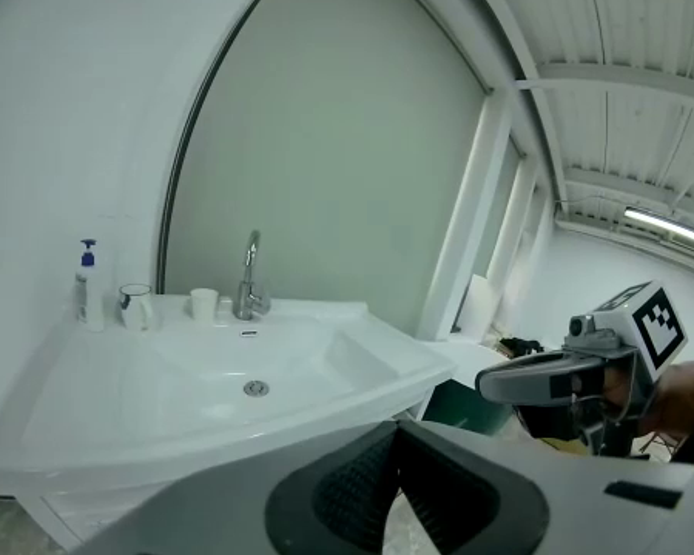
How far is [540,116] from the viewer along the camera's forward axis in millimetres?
1482

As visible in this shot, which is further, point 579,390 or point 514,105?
point 514,105

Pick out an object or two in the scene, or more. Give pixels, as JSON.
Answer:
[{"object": "sink", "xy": [80, 412]}]

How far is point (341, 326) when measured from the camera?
849 millimetres

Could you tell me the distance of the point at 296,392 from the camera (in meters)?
0.61

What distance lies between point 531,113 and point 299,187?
2.32 meters

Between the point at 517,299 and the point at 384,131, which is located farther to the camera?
the point at 517,299

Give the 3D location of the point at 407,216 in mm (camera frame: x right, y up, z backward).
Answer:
(345, 360, -1309)

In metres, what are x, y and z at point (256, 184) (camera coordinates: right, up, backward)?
(-0.329, 0.336, -0.819)

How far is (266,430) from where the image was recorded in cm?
29.4

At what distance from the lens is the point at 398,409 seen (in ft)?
1.86

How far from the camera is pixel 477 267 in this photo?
2.09 metres

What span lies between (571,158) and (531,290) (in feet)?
7.78

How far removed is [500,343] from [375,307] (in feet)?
4.82

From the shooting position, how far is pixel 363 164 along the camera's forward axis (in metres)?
1.05

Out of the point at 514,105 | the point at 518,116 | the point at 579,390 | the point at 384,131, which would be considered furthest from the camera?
the point at 518,116

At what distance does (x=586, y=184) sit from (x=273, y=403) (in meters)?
3.88

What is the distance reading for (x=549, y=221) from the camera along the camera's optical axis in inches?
113.35
